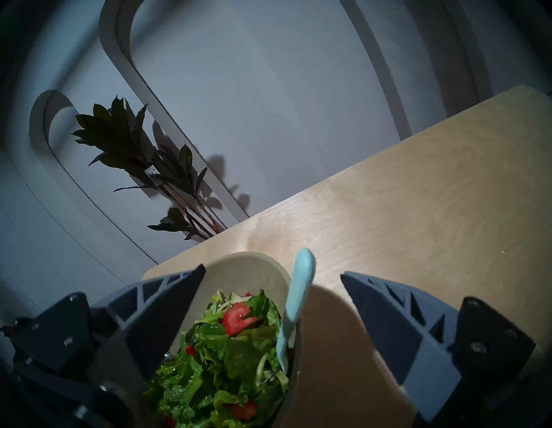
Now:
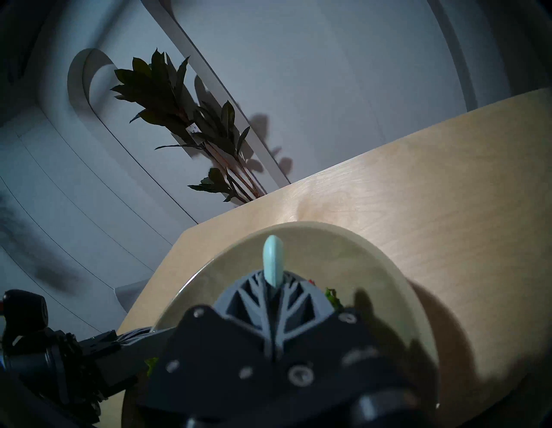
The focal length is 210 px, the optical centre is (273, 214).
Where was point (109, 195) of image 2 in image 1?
[66, 239]
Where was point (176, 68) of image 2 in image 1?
[135, 114]
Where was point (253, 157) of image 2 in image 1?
[211, 195]
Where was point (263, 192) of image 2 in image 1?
[224, 227]
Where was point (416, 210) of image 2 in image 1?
[331, 235]
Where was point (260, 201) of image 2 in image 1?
[217, 237]
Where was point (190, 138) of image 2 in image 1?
[149, 179]
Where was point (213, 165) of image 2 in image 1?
[172, 205]
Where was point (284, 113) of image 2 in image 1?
[239, 154]
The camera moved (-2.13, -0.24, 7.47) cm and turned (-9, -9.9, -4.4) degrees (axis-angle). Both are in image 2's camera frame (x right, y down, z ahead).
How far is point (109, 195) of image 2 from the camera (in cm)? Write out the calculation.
Same point in image 1: (66, 239)
Lens distortion: too large to triangulate
Depth ≈ 203.3 cm
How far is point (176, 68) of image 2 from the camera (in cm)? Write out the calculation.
Same point in image 1: (135, 114)
Lens distortion: too large to triangulate
Depth ≈ 119.4 cm
